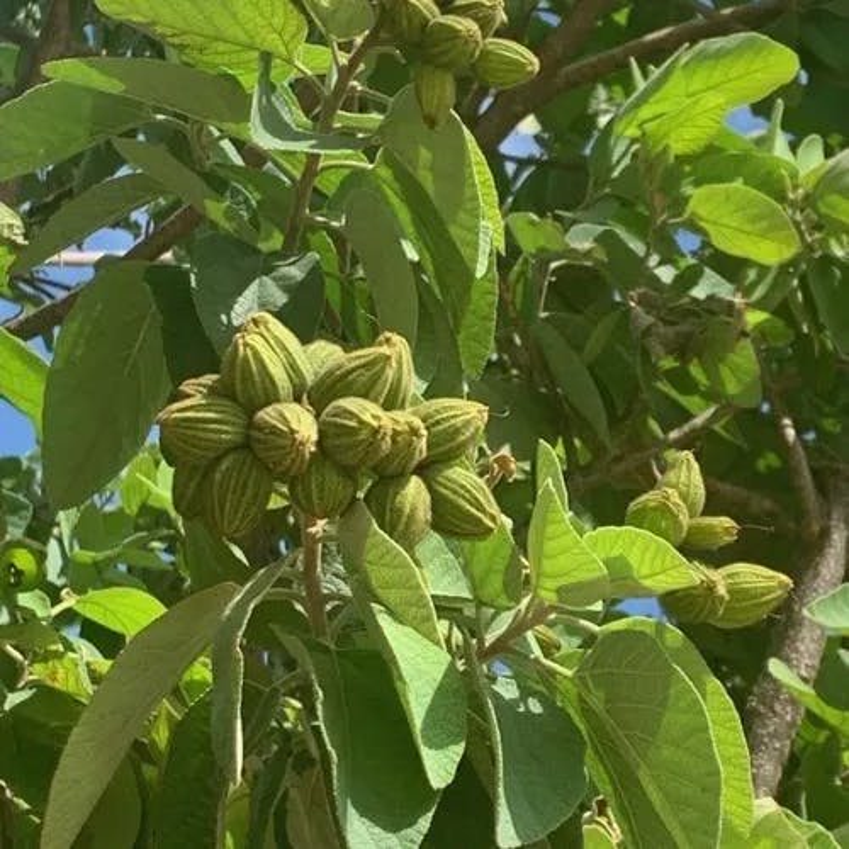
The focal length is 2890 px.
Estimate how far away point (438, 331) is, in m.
1.147
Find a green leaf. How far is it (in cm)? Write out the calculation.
Position in the image: (92, 367)
Edges: (70, 506), (133, 262)
Span in pixels = sqrt((133 - 70)^2 + (506 - 262)^2) = 252 px
True span: about 10.1 cm
Distance = focal length * true span / span in pixels = 2890 * 10.1 / 252 = 115.8 cm
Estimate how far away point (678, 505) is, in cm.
115.9
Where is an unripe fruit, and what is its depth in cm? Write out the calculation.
Position in the image: (202, 428)
Edges: (160, 435), (247, 420)
Span in pixels = sqrt((247 - 160)^2 + (435 - 420)^2) = 88 px
True span: about 3.0 cm
Distance = focal length * true span / span in pixels = 2890 * 3.0 / 88 = 98.5 cm
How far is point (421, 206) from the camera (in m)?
1.119
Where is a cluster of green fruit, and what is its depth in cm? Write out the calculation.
Position in the image: (325, 438)
Edges: (162, 415), (471, 466)
Span in pixels = sqrt((471 - 162)^2 + (466 - 415)^2) = 313 px
True span: about 10.9 cm
Distance = focal length * true span / span in pixels = 2890 * 10.9 / 313 = 100.6 cm
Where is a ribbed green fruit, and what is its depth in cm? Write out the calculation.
Position in the image: (238, 493)
Edges: (228, 537), (247, 449)
Span in pixels = sqrt((247 - 228)^2 + (537 - 449)^2) = 90 px
True span: about 3.1 cm
Distance = focal length * true span / span in pixels = 2890 * 3.1 / 90 = 99.5 cm
